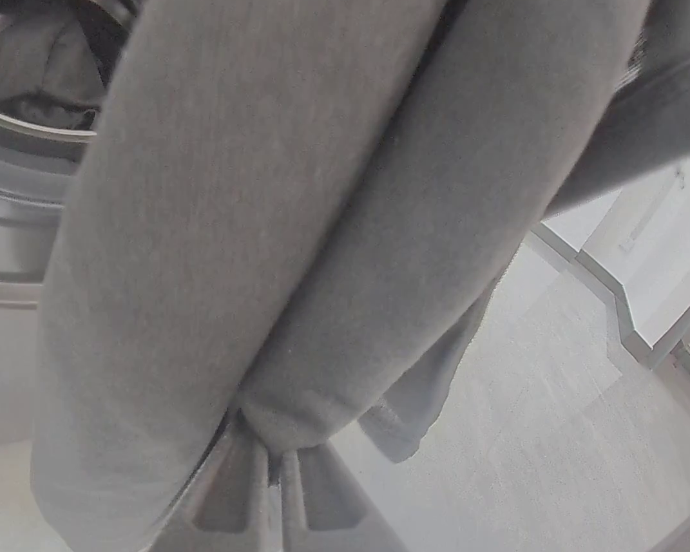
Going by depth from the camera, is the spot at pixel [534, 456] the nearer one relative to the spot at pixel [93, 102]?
Nope
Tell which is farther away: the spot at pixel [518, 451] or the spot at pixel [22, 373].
The spot at pixel [518, 451]
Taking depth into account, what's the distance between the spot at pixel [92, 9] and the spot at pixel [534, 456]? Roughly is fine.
41 in
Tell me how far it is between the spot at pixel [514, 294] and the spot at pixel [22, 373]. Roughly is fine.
54 in
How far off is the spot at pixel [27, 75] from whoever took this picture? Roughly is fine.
6 in
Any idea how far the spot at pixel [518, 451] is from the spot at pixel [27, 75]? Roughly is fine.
36 in
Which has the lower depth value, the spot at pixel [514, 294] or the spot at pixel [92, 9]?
The spot at pixel [92, 9]
